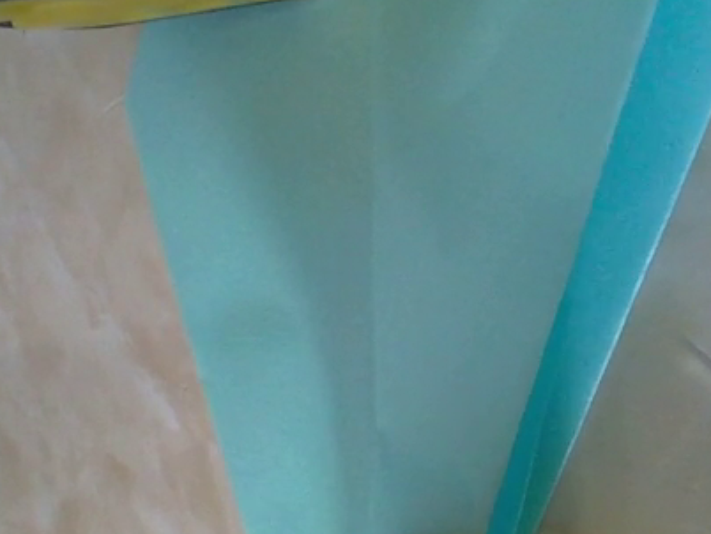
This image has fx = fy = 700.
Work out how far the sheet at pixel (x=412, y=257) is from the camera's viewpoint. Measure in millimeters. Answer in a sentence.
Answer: It's roughly 97 mm from the lens.
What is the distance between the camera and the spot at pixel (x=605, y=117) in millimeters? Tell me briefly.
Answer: Maybe 78 mm.
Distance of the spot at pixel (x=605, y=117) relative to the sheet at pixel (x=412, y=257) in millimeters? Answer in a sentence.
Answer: I get 31 mm.
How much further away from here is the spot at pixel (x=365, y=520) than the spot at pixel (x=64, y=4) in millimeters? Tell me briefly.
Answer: Around 27 mm, I think.
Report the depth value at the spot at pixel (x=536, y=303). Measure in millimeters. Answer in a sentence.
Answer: I'd estimate 84 mm.
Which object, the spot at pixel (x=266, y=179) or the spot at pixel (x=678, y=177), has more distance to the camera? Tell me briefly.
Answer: Probably the spot at pixel (x=266, y=179).
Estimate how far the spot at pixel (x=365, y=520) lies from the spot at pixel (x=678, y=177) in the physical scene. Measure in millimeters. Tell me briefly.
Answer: ~65 mm
